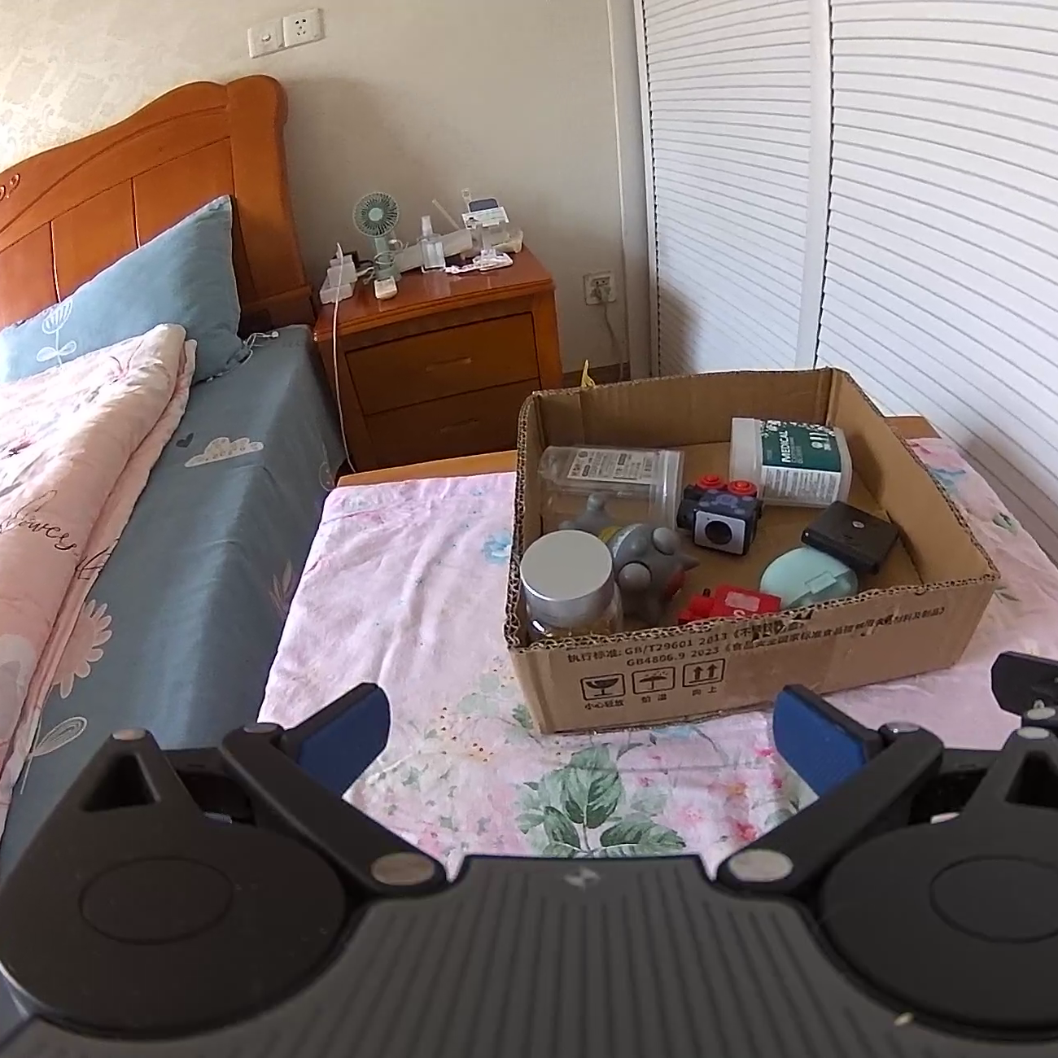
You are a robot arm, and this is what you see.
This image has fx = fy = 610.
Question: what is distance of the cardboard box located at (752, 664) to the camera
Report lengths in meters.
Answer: about 0.279 meters

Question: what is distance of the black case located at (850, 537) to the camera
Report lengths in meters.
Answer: about 0.339 meters

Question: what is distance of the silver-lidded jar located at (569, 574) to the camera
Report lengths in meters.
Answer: about 0.257 meters

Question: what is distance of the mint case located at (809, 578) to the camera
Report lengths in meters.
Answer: about 0.326 meters

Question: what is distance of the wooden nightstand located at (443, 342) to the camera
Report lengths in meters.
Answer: about 1.109 meters

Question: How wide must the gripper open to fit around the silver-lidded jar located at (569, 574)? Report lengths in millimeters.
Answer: about 38 millimeters

